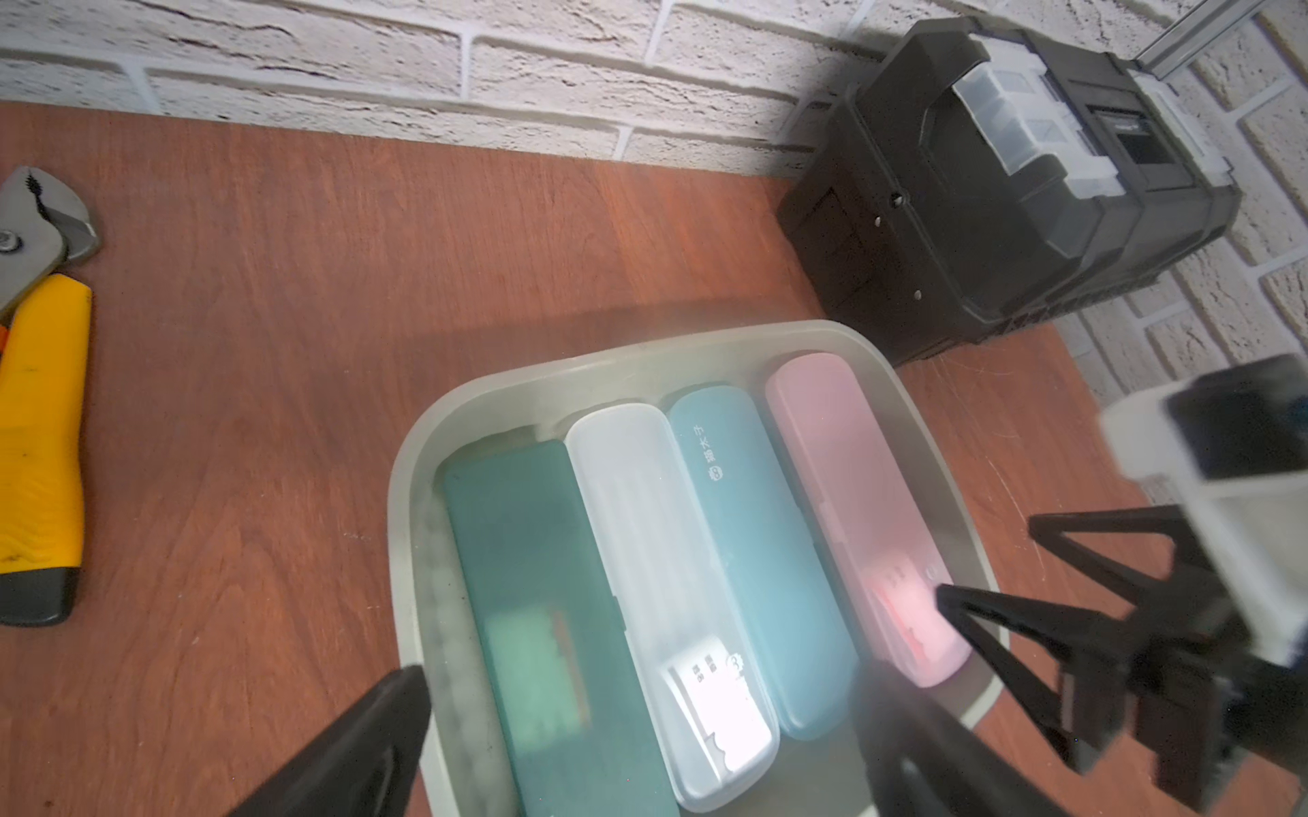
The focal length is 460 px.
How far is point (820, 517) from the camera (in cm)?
32.1
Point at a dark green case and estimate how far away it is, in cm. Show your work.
Pixel: (524, 566)
Edge pixels: (484, 662), (623, 622)
Apparent size = √((623 − 484)² + (662 − 622)²) = 145 px
Actual size ≈ 7.2 cm
Distance from the camera = focal length × actual size / apparent size = 460 × 7.2 / 145 = 22.8 cm
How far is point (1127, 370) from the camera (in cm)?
56.7
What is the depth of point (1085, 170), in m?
0.294
